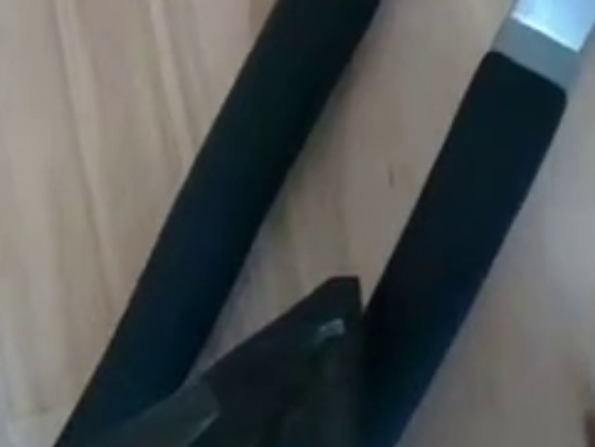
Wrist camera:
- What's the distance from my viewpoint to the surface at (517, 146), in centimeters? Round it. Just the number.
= 11
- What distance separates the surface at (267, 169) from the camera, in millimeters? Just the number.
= 115
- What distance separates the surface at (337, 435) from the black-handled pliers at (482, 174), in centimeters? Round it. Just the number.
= 4
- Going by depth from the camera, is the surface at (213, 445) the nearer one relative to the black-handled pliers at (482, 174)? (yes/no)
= yes
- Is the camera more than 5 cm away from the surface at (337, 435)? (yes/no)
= yes
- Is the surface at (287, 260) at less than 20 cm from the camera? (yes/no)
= yes
